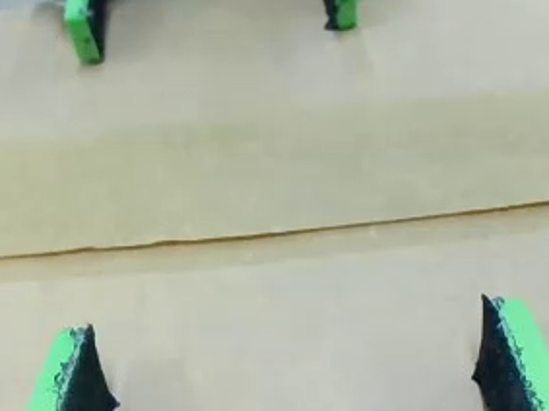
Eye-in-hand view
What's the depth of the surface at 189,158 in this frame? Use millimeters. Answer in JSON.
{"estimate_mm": 207}

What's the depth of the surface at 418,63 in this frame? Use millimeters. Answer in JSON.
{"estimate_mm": 227}

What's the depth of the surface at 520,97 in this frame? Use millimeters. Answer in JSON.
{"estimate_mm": 213}

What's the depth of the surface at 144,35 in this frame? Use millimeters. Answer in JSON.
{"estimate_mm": 252}

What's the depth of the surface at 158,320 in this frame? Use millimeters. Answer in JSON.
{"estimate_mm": 169}

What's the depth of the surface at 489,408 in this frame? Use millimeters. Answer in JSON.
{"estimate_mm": 139}

